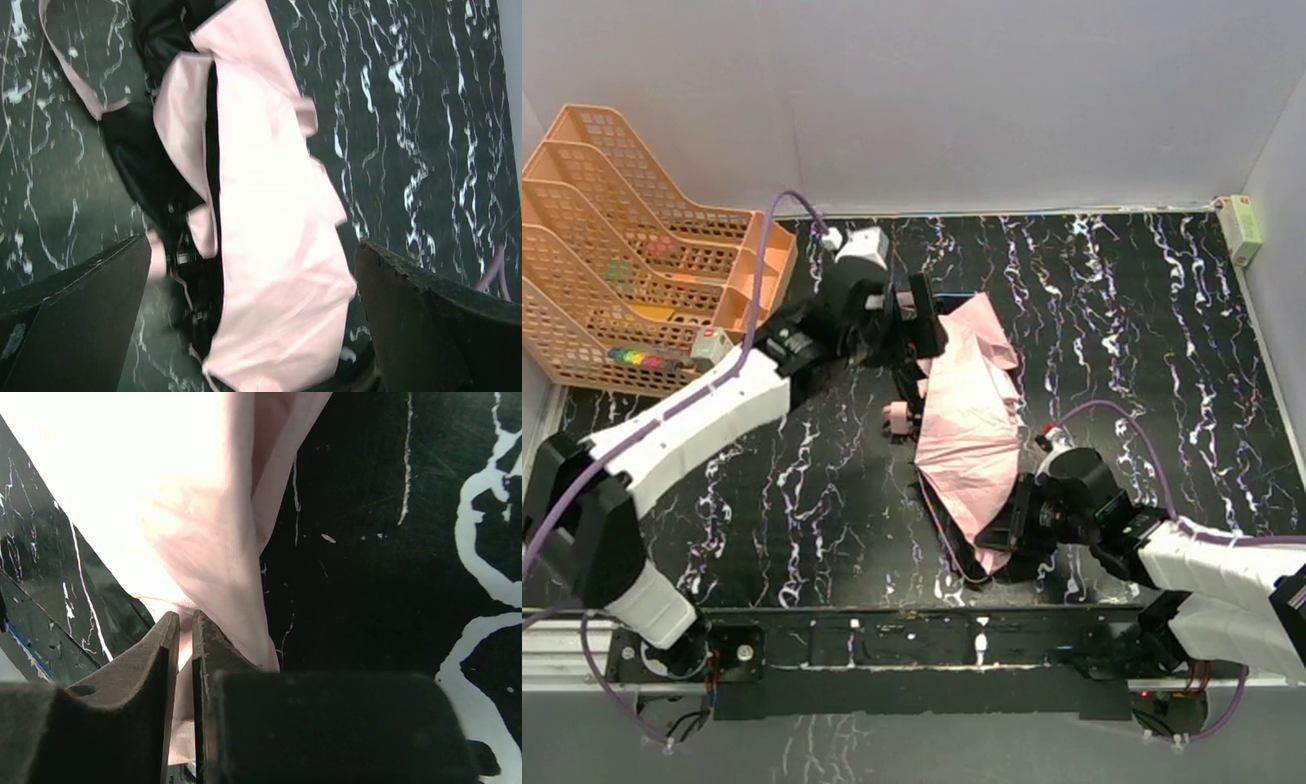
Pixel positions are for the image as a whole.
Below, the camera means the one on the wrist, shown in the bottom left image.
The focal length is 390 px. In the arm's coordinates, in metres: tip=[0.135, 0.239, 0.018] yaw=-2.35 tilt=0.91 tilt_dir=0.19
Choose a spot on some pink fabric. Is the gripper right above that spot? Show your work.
Pink fabric: at (182, 490)
Where the gripper would land: (200, 612)
Gap right in the image ≈ 0.003 m
Gap up in the image ≈ 0.051 m
Image right, in the arm's axes = (cos(yaw), sin(yaw)) = (cos(-2.35), sin(-2.35)) = (-0.703, -0.711)
Image up, in the arm's axes = (-sin(yaw), cos(yaw)) = (0.711, -0.703)
Move = gap right × image right + gap up × image up = 0.003 × (-0.703, -0.711) + 0.051 × (0.711, -0.703) = (0.034, -0.038) m
Goal = tip + move = (0.135, 0.239) + (0.034, -0.038) = (0.169, 0.201) m
Length of the move = √(0.034² + (-0.038)²) = 0.051 m
Lined up (within 0.02 m)? 0.051 ≥ 0.02, so no
